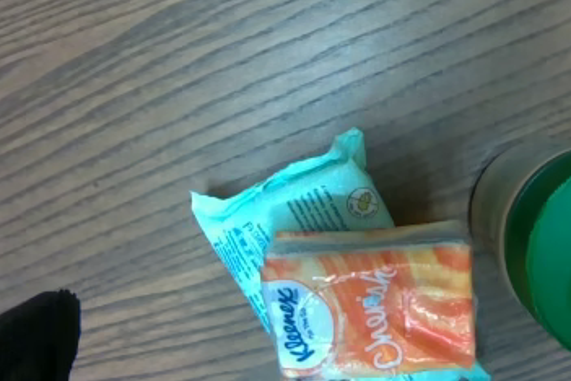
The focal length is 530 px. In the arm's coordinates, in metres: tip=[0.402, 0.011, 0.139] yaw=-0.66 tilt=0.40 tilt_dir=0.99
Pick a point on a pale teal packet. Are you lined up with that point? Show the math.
Pale teal packet: at (318, 196)
Spot straight below the gripper: (344, 209)
Error right in the picture ≈ -0.011 m
Error up in the picture ≈ 0.005 m
Picture right, in the arm's axes = (cos(yaw), sin(yaw)) = (cos(-0.66), sin(-0.66)) = (0.790, -0.613)
Picture up, in the arm's axes = (-sin(yaw), cos(yaw)) = (0.613, 0.790)
Move = error right × picture right + error up × picture up = -0.011 × (0.790, -0.613) + 0.005 × (0.613, 0.790) = (-0.006, 0.011) m
New position = tip + move = (0.402, 0.011) + (-0.006, 0.011) = (0.396, 0.022) m
Length of the move = √((-0.006)² + 0.011²) = 0.013 m
Lined up (within 0.02 m)? 0.013 < 0.02, so yes
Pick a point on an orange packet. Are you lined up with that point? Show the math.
Orange packet: at (365, 290)
Spot straight below the gripper: (344, 209)
Error right in the picture ≈ 0.007 m
Error up in the picture ≈ -0.026 m
Picture right, in the arm's axes = (cos(yaw), sin(yaw)) = (cos(-0.66), sin(-0.66)) = (0.790, -0.613)
Picture up, in the arm's axes = (-sin(yaw), cos(yaw)) = (0.613, 0.790)
Move = error right × picture right + error up × picture up = 0.007 × (0.790, -0.613) + (-0.026) × (0.613, 0.790) = (-0.010, -0.025) m
New position = tip + move = (0.402, 0.011) + (-0.010, -0.025) = (0.392, -0.014) m
Length of the move = √((-0.010)² + (-0.025)²) = 0.027 m
Lined up (within 0.02 m)? 0.027 ≥ 0.02, so no
